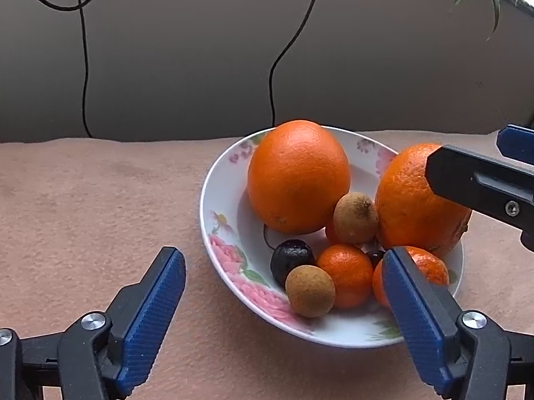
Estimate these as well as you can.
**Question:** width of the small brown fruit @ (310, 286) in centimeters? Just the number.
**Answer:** 2.4

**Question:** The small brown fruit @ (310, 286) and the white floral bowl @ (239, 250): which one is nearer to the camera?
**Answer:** small brown fruit

